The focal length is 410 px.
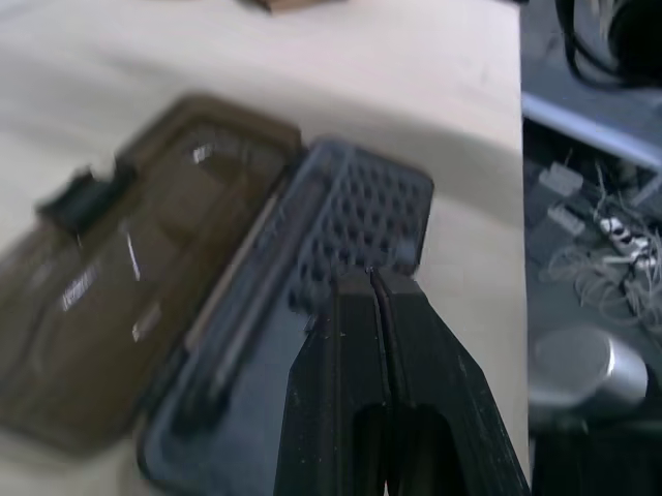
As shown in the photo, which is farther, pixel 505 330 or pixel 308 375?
pixel 505 330

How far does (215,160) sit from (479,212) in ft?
0.56

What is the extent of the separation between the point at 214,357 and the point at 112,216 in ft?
0.31

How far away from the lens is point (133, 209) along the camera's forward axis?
204mm

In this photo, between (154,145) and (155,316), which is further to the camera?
(154,145)

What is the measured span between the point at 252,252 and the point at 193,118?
115 mm

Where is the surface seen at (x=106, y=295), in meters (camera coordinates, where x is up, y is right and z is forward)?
(-0.020, -0.097, 0.173)

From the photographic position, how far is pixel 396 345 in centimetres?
6.5

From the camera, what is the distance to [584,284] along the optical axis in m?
1.09

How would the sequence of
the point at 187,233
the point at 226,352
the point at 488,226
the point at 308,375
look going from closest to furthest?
the point at 308,375, the point at 226,352, the point at 187,233, the point at 488,226

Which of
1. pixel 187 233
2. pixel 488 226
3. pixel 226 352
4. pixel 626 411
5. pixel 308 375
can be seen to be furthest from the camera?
pixel 626 411

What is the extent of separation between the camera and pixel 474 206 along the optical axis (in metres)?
0.27

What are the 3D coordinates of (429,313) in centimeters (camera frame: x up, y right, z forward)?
(-1.2, 1.7, 7.2)

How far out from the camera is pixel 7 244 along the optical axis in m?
0.19

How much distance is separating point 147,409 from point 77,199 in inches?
4.64

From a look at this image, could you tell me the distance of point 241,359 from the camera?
0.16m

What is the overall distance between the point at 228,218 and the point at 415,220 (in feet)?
0.34

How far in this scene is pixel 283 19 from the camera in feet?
1.27

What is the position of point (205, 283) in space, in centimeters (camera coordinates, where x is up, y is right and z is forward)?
(-1.6, -5.8, 18.6)

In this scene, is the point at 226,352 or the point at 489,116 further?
the point at 489,116

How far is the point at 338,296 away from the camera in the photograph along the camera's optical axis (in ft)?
0.26

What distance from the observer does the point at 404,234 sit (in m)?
0.22

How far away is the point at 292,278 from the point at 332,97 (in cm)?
18.2
